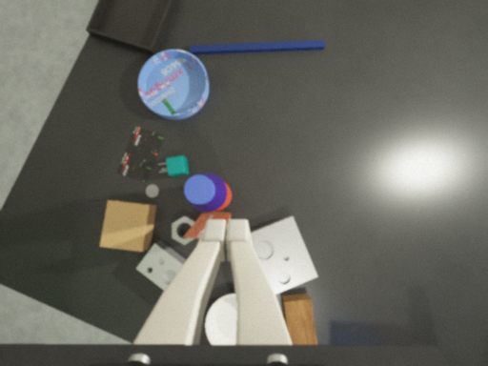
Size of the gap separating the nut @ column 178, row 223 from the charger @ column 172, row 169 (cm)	7
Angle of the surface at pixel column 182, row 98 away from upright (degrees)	90
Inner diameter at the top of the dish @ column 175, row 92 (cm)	11
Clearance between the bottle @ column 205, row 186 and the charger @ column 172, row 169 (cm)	4
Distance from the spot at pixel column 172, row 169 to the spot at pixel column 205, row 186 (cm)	15
